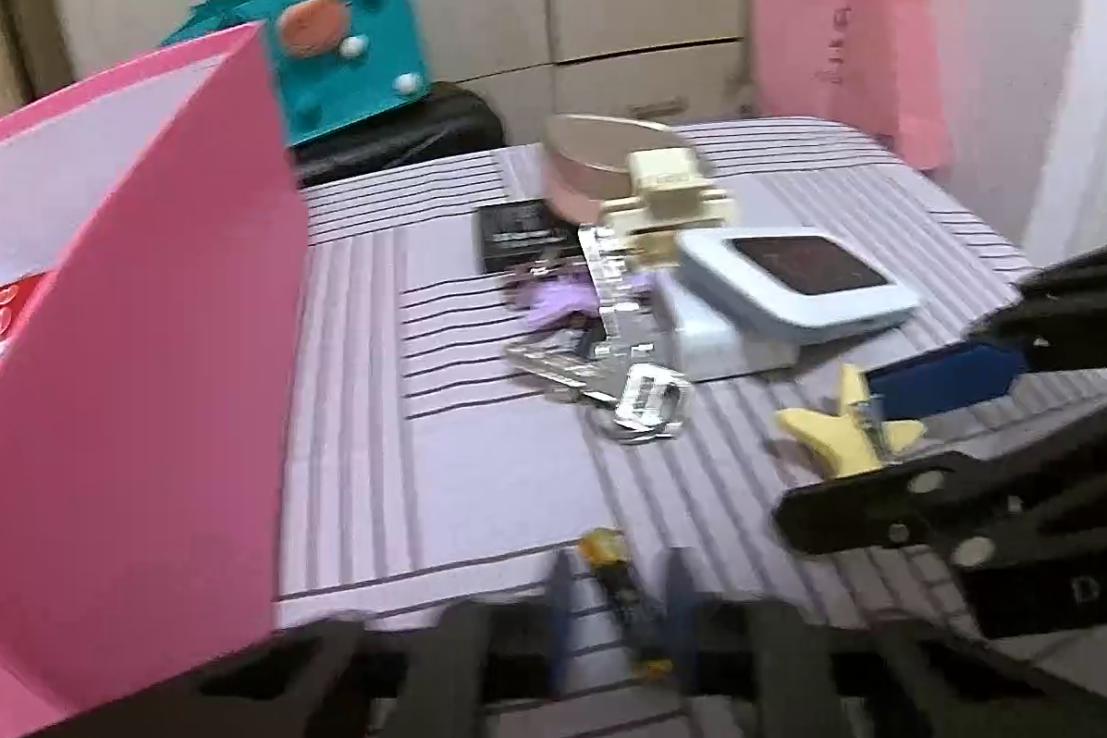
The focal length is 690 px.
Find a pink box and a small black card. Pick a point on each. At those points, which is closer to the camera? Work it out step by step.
Pink box: at (92, 548), depth ≈ 8.5 cm
Small black card: at (519, 231), depth ≈ 28.6 cm
Comparison: 8.5 < 28.6
Closer: pink box
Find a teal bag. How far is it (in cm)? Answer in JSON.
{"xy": [360, 68], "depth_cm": 70.6}
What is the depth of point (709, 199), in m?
0.25
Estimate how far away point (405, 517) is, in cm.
18.7
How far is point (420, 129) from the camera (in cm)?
76.1
